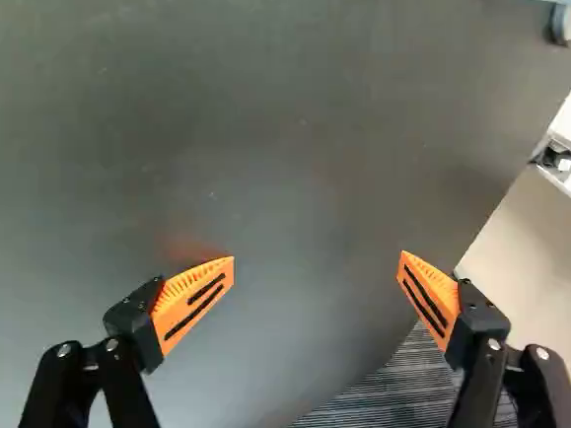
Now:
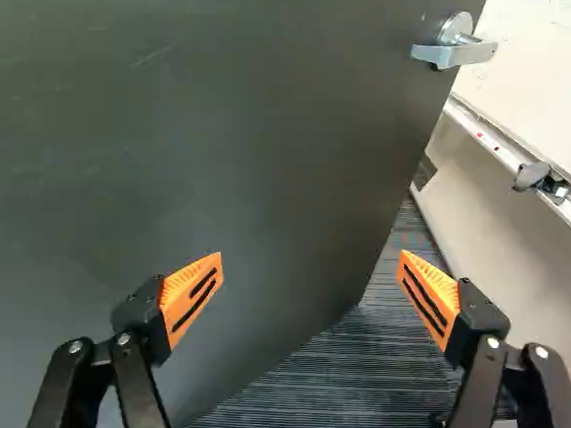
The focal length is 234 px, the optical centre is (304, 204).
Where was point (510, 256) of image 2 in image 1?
[511, 243]
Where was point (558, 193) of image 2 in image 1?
[562, 167]
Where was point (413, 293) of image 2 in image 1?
on the gripper
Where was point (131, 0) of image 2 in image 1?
out of view
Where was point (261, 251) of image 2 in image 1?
hidden
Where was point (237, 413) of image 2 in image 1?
out of view
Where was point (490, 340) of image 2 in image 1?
on the gripper
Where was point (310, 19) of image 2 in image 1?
out of view
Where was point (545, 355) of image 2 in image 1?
on the gripper
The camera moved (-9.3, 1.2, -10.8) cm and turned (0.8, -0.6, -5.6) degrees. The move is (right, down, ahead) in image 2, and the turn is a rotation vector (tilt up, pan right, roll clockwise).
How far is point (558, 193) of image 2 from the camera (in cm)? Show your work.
In image 1: (562, 167)
Lens distortion: too large to triangulate
Depth ~ 62.7 cm
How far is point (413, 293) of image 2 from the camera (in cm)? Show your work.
In image 1: it moves with the camera, so can't triangulate
Depth ~ 15.9 cm
